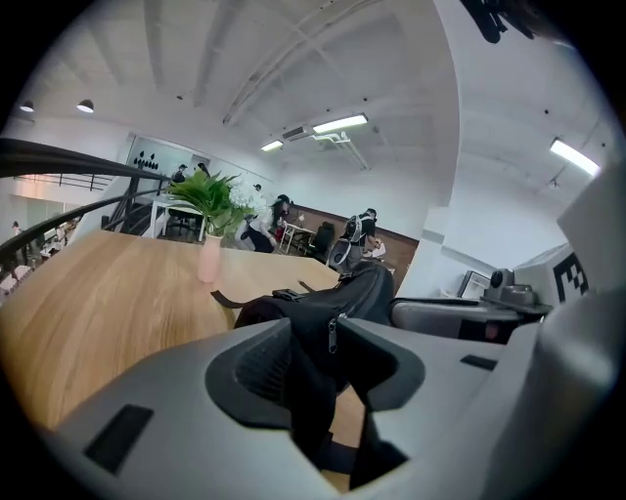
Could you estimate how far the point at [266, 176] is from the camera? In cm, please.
The z-distance from the camera to the point at [266, 176] is 522.1 cm.
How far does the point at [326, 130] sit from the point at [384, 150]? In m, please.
Going straight from the point at [384, 150] to the point at [326, 130] covers 1.402 m.
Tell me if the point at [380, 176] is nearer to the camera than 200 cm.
No
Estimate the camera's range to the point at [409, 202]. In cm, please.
Seen from the camera, the point at [409, 202] lies at a depth of 261.7 cm.
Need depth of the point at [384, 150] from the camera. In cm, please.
In this image, the depth of the point at [384, 150] is roughly 275.8 cm.
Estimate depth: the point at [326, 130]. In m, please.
The point at [326, 130] appears at a camera distance of 2.385 m.
